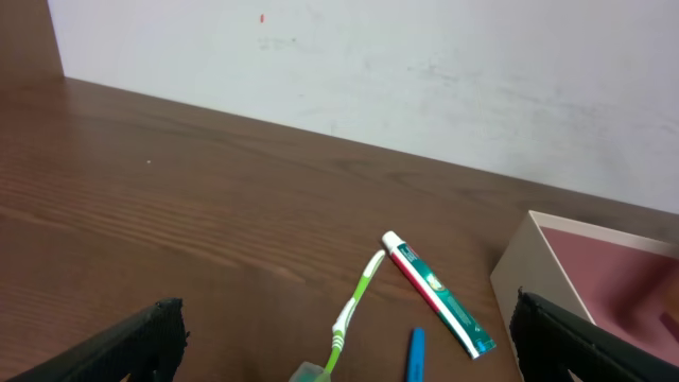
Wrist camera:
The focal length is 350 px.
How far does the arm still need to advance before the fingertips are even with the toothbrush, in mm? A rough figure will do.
About 130 mm along the axis.

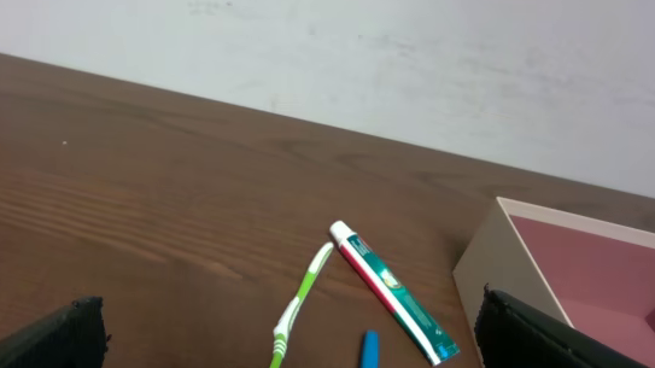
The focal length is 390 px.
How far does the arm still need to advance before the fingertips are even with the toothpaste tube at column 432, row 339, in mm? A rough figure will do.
About 138 mm along the axis.

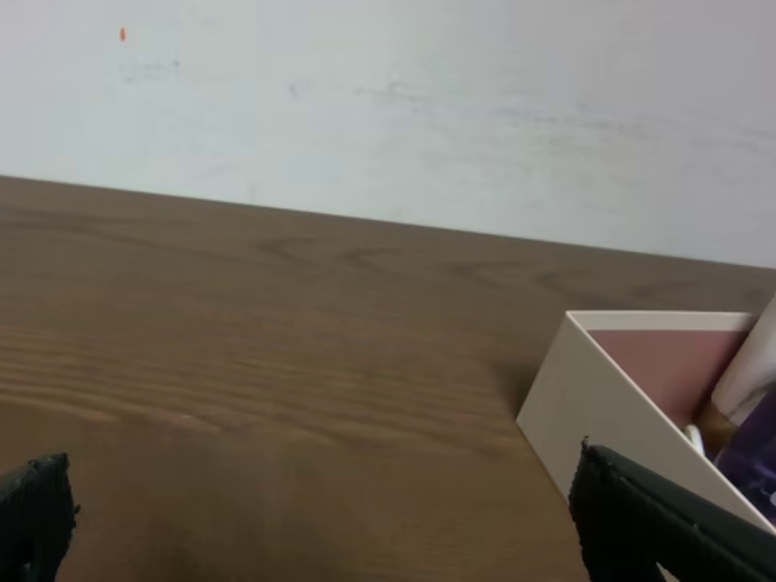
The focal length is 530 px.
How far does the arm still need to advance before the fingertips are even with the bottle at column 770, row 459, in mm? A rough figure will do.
About 150 mm along the axis.

